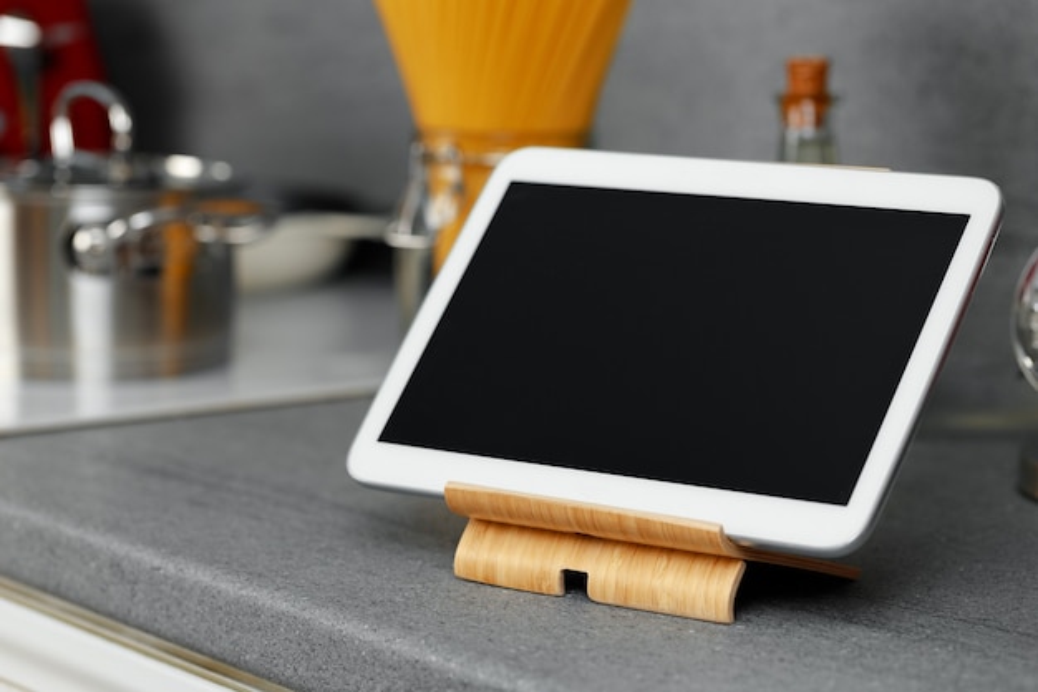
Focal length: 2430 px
Operator: Going by actual dimensions, which is the bigger object here, the pot handle at 143,223 or the wooden tablet stand?
[a] the pot handle
[b] the wooden tablet stand
Robot: [b]
Operator: Going by actual dimensions, which is the bigger object here, the cork stopper or the digital tablet?
[a] the cork stopper
[b] the digital tablet
Robot: [b]
Operator: What's the range from the camera to the digital tablet?
[a] 2 feet
[b] 7 feet
[c] 15 feet
[d] 4 feet
Robot: [d]
